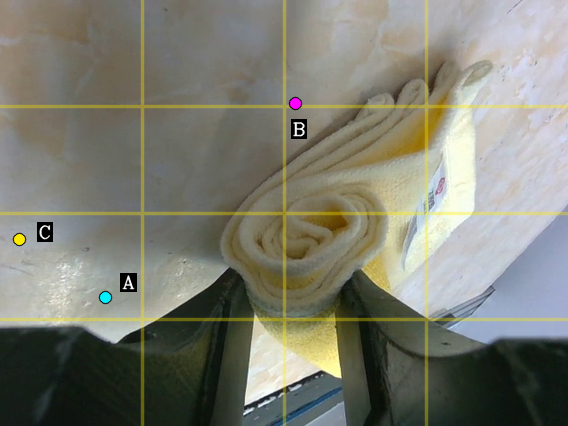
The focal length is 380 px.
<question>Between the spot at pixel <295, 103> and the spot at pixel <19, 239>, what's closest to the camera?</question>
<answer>the spot at pixel <19, 239></answer>
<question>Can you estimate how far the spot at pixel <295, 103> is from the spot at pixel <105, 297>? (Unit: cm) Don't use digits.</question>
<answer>eight centimetres</answer>
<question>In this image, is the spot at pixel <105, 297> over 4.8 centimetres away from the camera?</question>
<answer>yes</answer>
